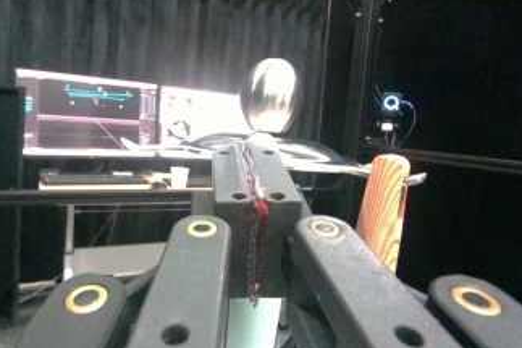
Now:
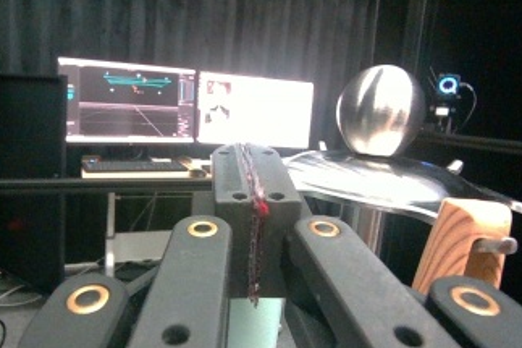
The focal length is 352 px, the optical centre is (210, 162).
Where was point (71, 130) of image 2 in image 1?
[29, 142]
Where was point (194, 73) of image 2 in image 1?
[156, 88]
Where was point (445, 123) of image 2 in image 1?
[390, 138]
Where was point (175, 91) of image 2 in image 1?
[137, 105]
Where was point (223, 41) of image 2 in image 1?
[185, 58]
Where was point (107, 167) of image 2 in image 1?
[66, 180]
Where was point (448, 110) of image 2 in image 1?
[392, 126]
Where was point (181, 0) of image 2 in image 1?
[144, 17]
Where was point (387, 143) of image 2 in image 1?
[275, 120]
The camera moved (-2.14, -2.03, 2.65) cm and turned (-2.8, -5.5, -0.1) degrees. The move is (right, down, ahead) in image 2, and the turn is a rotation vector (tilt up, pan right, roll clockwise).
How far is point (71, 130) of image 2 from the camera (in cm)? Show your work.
Match in image 1: (29, 142)
Lens distortion: small
Corrected for the turn = (29, 142) rotated by (2.8, 5.5, 0.1) degrees = (69, 126)
Shift in y = 126 - 130 = -4 px, too small to triangulate
Depth ≈ 152.1 cm
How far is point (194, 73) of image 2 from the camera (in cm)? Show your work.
Match in image 1: (156, 88)
Lens distortion: small
Corrected for the turn = (156, 88) rotated by (2.8, 5.5, 0.1) degrees = (190, 71)
Shift in x = 190 - 194 = -4 px, too small to triangulate
Depth ≈ 166.0 cm
